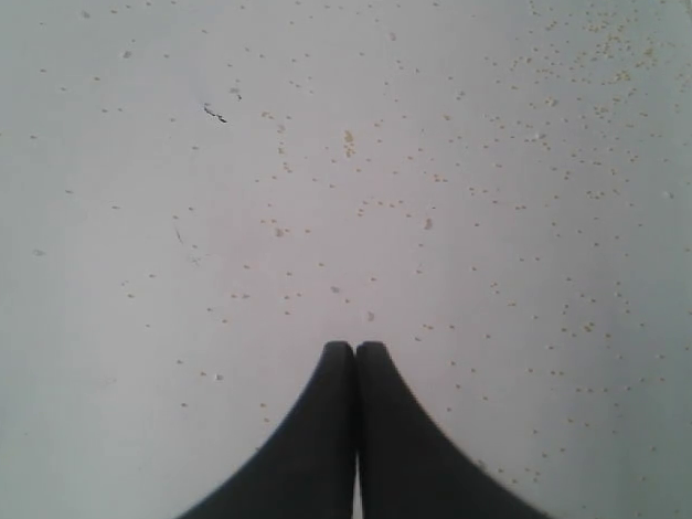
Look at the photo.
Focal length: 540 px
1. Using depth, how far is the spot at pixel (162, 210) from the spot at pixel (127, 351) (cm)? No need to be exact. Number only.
7
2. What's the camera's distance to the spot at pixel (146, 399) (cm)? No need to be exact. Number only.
27
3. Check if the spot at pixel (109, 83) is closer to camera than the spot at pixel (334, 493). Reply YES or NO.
NO
